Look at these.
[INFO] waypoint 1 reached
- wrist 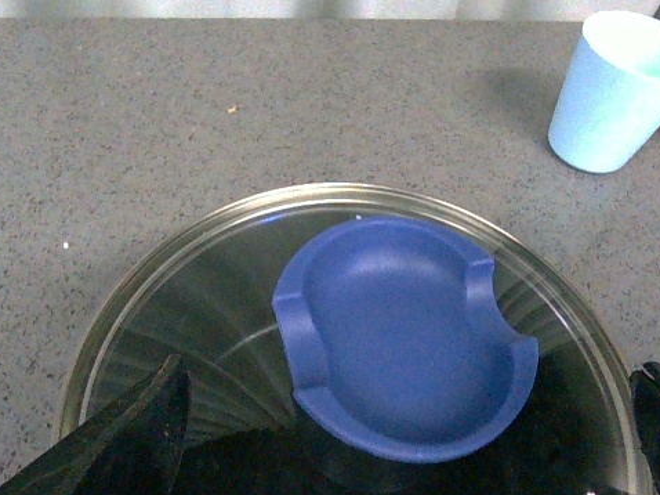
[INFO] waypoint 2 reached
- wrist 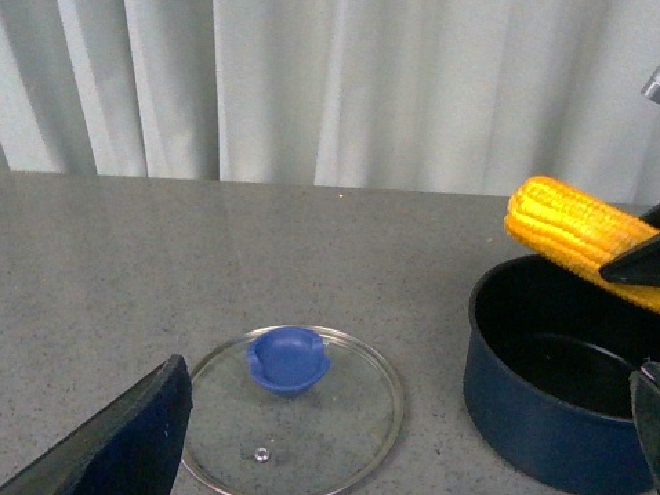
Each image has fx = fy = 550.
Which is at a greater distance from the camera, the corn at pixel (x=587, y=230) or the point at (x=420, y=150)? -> The point at (x=420, y=150), I'd say.
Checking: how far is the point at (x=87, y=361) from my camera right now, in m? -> Estimated at 0.454m.
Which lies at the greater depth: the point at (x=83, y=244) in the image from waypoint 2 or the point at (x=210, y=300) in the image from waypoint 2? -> The point at (x=83, y=244) in the image from waypoint 2, it's more distant.
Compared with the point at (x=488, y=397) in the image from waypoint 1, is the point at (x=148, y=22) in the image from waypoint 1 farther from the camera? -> Yes
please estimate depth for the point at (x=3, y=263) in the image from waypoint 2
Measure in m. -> Depth: 0.590m.
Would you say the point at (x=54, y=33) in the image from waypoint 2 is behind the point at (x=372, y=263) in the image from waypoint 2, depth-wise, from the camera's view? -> Yes
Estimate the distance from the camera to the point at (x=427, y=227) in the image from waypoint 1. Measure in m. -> The point at (x=427, y=227) in the image from waypoint 1 sits about 0.137m away.
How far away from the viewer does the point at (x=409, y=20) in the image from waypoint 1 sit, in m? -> Roughly 0.478m from the viewpoint.
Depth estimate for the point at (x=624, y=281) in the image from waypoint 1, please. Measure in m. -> Estimated at 0.306m.
